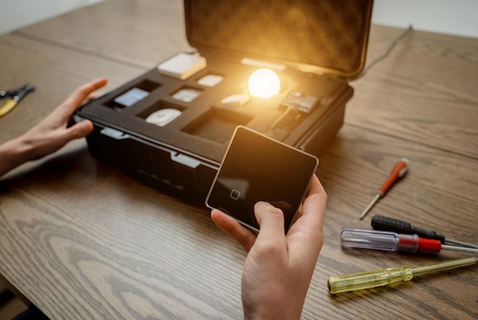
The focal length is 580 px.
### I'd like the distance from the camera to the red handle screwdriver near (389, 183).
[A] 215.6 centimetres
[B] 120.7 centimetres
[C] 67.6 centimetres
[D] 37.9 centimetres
[C]

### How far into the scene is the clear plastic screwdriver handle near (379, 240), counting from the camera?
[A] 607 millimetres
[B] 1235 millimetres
[A]

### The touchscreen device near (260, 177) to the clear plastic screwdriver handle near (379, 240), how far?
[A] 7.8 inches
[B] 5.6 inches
[B]

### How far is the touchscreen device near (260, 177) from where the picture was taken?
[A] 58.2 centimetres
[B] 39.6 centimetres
[A]

